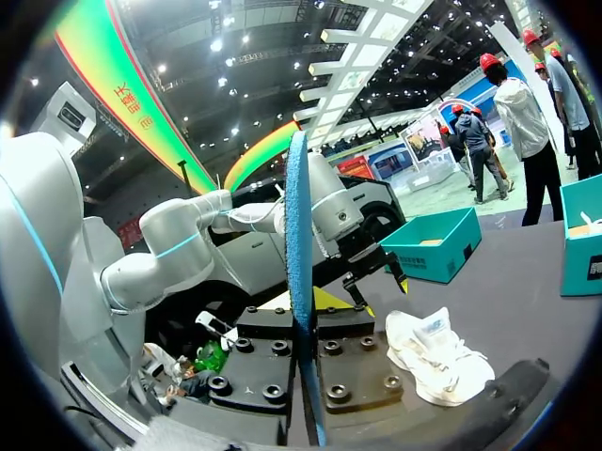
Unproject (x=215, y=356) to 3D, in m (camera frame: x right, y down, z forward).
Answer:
(-0.833, 1.335, 1.427)

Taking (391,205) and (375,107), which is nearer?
(391,205)

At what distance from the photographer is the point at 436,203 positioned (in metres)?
4.137

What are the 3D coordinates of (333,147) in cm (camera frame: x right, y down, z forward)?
(120.6, -274.0, 753.2)

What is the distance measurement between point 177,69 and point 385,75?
7.275m

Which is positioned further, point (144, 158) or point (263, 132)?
point (263, 132)

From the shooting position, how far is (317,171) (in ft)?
1.327

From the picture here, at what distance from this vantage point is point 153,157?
16.661 ft

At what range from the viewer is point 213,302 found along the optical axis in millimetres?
2409

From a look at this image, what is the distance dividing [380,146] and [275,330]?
814.8cm

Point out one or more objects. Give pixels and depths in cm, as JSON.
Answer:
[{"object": "insole", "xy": [298, 281], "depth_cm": 8.5}, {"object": "shoe", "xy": [437, 351], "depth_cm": 21.8}]

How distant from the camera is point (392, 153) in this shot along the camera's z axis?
22.914 ft

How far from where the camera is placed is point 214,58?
11.795 ft

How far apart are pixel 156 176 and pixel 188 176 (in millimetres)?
1199

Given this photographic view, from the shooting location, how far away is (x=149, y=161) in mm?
4990

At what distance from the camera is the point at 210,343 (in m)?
1.649

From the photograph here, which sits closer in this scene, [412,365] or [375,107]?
[412,365]

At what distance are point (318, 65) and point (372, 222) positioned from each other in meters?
5.344
